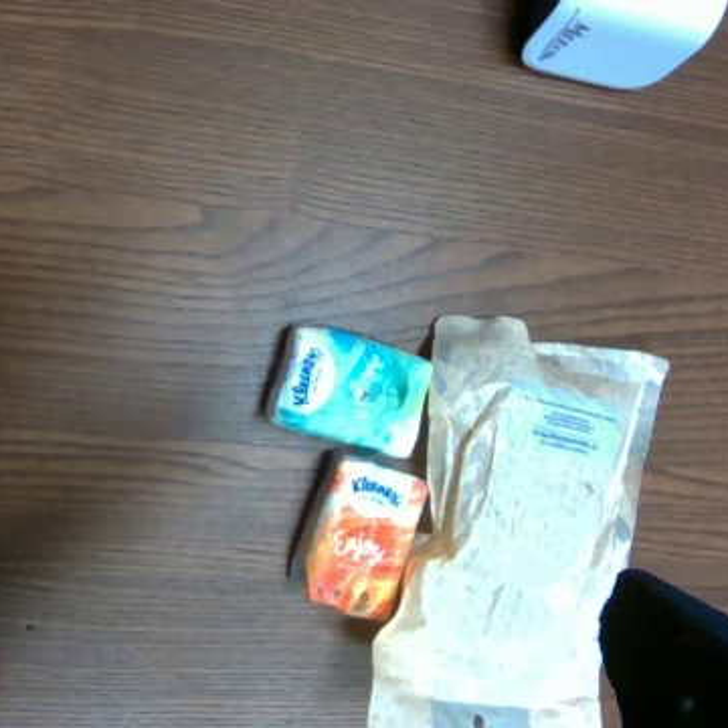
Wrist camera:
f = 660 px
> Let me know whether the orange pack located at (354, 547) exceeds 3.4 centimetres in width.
Yes.
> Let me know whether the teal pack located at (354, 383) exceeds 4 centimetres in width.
Yes.
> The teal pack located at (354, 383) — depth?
Estimated at 32.8 centimetres.
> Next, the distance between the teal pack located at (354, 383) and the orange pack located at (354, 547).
Around 8.3 centimetres, point to point.
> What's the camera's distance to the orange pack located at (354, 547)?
Roughly 33.1 centimetres.
